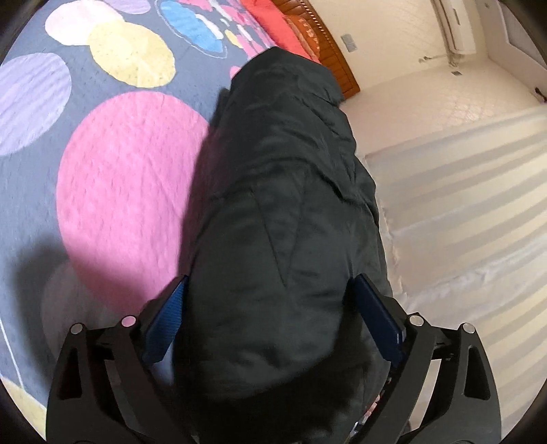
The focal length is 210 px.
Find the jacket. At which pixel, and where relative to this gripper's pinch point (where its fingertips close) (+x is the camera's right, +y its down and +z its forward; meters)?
(284,212), offset (0.005, -0.039, -0.029)

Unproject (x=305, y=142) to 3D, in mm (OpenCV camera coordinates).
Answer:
(20, -48, 122)

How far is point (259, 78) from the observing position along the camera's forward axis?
0.145 metres

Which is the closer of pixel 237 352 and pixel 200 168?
pixel 237 352

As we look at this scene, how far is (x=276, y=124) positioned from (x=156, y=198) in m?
0.086

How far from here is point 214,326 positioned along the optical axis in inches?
3.09

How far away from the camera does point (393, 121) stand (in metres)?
1.169

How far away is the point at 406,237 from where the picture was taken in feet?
2.675

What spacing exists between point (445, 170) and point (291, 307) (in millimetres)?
1160

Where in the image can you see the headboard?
[325,41]

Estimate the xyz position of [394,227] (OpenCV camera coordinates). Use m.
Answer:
(0.557, 0.030, 0.868)

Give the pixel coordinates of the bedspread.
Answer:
(130, 191)

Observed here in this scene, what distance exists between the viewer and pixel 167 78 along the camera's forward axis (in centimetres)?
13.9

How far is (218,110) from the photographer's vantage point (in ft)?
0.665

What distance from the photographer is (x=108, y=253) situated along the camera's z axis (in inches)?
3.10

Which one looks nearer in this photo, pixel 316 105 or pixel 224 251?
pixel 224 251

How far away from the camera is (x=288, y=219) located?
101mm

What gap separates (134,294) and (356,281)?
4.56 inches

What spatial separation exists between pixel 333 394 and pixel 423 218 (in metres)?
0.980

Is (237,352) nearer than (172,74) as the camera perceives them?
Yes
